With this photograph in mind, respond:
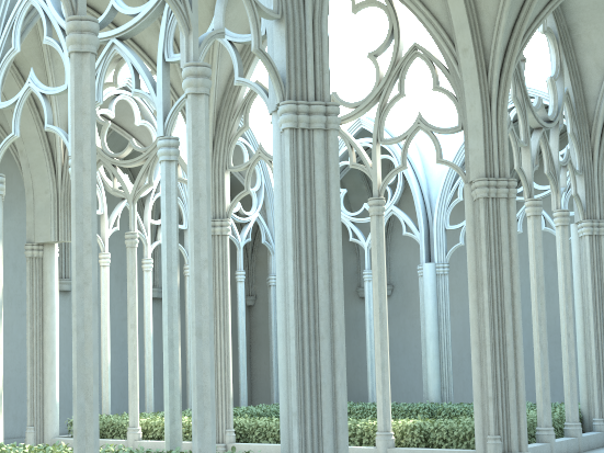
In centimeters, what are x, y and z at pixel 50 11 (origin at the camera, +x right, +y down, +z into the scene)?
(-285, -244, 1101)

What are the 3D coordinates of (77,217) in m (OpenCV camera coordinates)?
(-1.50, -0.06, 6.40)

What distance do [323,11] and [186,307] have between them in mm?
12601

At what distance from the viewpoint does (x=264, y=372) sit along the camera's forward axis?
29582mm

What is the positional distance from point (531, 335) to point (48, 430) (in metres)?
13.6

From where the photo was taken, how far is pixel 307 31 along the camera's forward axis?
9085mm

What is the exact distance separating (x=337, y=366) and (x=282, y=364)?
0.53m

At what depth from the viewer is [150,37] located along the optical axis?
1523cm

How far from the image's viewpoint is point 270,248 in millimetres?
23872

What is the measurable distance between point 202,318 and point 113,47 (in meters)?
4.23

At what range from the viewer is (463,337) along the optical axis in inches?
1039

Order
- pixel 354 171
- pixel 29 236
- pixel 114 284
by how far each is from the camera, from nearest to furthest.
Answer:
pixel 29 236 → pixel 114 284 → pixel 354 171

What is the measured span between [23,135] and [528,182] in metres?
8.72

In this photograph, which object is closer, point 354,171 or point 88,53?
point 88,53

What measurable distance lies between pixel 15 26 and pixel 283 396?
5.65 metres

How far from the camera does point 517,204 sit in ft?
85.5

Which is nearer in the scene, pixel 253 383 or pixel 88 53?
pixel 88 53

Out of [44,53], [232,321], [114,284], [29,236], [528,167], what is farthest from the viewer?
[232,321]

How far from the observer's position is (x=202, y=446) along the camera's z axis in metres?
7.25

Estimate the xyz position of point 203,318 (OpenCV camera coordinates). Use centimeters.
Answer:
(-76, 71, 741)

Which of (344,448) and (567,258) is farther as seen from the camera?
(567,258)

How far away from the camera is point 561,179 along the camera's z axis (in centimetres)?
1602

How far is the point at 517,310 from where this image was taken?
12623mm
